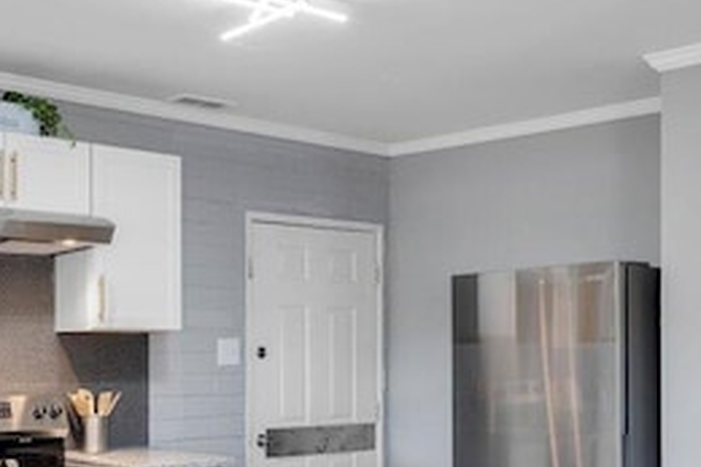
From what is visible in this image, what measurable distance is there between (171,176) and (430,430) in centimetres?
203

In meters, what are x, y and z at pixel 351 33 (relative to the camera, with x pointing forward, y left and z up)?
(3.66, 0.01, 0.68)

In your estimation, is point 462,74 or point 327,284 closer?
point 462,74

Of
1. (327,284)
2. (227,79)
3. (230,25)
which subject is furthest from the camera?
(327,284)

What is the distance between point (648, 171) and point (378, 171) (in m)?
1.43

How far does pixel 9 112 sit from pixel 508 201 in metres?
2.53

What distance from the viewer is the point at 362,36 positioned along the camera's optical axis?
3696mm

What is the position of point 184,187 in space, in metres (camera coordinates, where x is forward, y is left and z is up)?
(4.63, 0.76, 0.21)

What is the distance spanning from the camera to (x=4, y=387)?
3838 millimetres

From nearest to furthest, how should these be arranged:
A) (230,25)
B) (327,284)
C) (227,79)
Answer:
1. (230,25)
2. (227,79)
3. (327,284)

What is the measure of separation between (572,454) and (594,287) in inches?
25.0

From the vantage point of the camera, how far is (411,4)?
11.1 ft

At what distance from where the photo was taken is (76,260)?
157 inches

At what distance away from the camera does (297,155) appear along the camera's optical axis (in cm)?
516

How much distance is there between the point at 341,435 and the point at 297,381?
0.40 metres

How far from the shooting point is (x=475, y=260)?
5.26 metres

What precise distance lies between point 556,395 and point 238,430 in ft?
5.00

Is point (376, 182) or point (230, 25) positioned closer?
point (230, 25)

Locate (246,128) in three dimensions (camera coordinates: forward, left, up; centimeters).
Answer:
(490, 51, 50)

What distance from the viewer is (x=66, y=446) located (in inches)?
157

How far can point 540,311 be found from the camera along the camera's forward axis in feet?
13.5

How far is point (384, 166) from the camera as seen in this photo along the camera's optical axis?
5.65m
